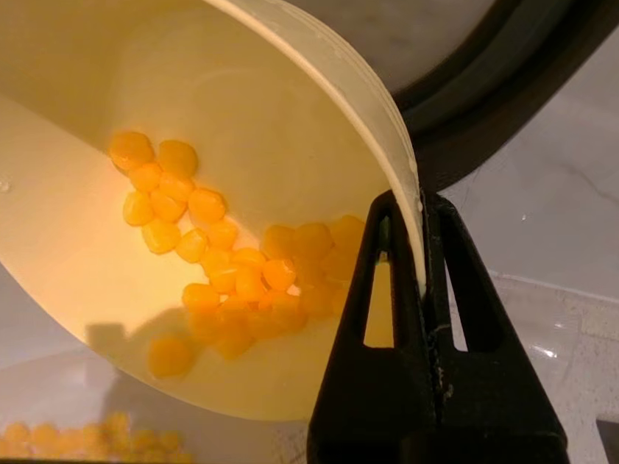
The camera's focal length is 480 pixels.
How far is pixel [487, 220] located from pixel [588, 154]?
[a] 20.3cm
[b] 42.9cm
[c] 4.6cm
[d] 9.6cm
d
Checking: how far is pixel [566, 396] from my camera right now?
[a] 38.8cm
[b] 18.4cm
[c] 82.1cm
a
From the camera's point of view, which is nearer: pixel [588, 154] or pixel [617, 296]?
[a] pixel [588, 154]
[b] pixel [617, 296]
a
I'm trying to figure out how much farther back pixel [548, 218] is than pixel [571, 126]. Any idea?
[a] 51.4cm
[b] 5.3cm
[c] 11.3cm
[d] 24.1cm
b
